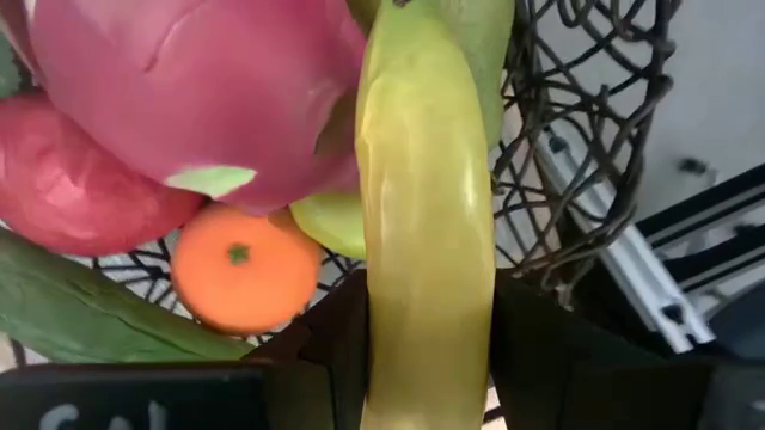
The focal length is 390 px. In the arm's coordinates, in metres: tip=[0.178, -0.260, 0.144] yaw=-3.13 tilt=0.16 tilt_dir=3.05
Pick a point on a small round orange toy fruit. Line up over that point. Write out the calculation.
Small round orange toy fruit: pixel (243, 268)
Where the gripper would land: (421, 286)
Gap right in the picture ≈ -0.067 m
Gap up in the picture ≈ -0.031 m (as if seen from straight overhead; perspective puts the point's pixel above the landing spot)
Picture right, in the arm's axes = (cos(yaw), sin(yaw)) = (cos(-3.13), sin(-3.13)) = (-1.000, -0.012)
Picture up, in the arm's axes = (-sin(yaw), cos(yaw)) = (0.012, -1.000)
Move = gap right × picture right + gap up × picture up = -0.067 × (-1.000, -0.012) + (-0.031) × (0.012, -1.000) = (0.067, 0.032) m
Target = tip + move = (0.178, -0.260) + (0.067, 0.032) = (0.245, -0.228) m
Length of the move = √(0.067² + 0.032²) = 0.074 m
Lined up to begin with (within 0.02 m)? 0.074 ≥ 0.02, so no
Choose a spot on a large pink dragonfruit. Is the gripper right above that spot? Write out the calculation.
Large pink dragonfruit: pixel (204, 88)
Where the gripper would land: (421, 286)
Gap right in the picture ≈ -0.055 m
Gap up in the picture ≈ 0.053 m
Picture right, in the arm's axes = (cos(yaw), sin(yaw)) = (cos(-3.13), sin(-3.13)) = (-1.000, -0.012)
Picture up, in the arm's axes = (-sin(yaw), cos(yaw)) = (0.012, -1.000)
Move = gap right × picture right + gap up × picture up = -0.055 × (-1.000, -0.012) + 0.053 × (0.012, -1.000) = (0.056, -0.052) m
Target = tip + move = (0.178, -0.260) + (0.056, -0.052) = (0.234, -0.312) m
Length of the move = √(0.056² + (-0.052)²) = 0.076 m
Lined up (within 0.02 m)? 0.076 ≥ 0.02, so no
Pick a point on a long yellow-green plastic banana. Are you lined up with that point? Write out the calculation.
Long yellow-green plastic banana: pixel (427, 227)
Where the gripper would land: (421, 286)
Gap right in the picture ≈ -0.004 m
Gap up in the picture ≈ 0.026 m
Picture right, in the arm's axes = (cos(yaw), sin(yaw)) = (cos(-3.13), sin(-3.13)) = (-1.000, -0.012)
Picture up, in the arm's axes = (-sin(yaw), cos(yaw)) = (0.012, -1.000)
Move = gap right × picture right + gap up × picture up = -0.004 × (-1.000, -0.012) + 0.026 × (0.012, -1.000) = (0.004, -0.026) m
Target = tip + move = (0.178, -0.260) + (0.004, -0.026) = (0.182, -0.286) m
Length of the move = √(0.004² + (-0.026)²) = 0.026 m
Lined up (within 0.02 m)? 0.026 ≥ 0.02, so no
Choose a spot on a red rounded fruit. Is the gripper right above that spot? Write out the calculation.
Red rounded fruit: pixel (83, 190)
Where the gripper would land: (421, 286)
Gap right in the picture ≈ -0.120 m
Gap up in the picture ≈ 0.014 m
Picture right, in the arm's axes = (cos(yaw), sin(yaw)) = (cos(-3.13), sin(-3.13)) = (-1.000, -0.012)
Picture up, in the arm's axes = (-sin(yaw), cos(yaw)) = (0.012, -1.000)
Move = gap right × picture right + gap up × picture up = -0.120 × (-1.000, -0.012) + 0.014 × (0.012, -1.000) = (0.120, -0.013) m
Target = tip + move = (0.178, -0.260) + (0.120, -0.013) = (0.298, -0.273) m
Length of the move = √(0.120² + (-0.013)²) = 0.121 m
Lined up (within 0.02 m)? 0.121 ≥ 0.02, so no
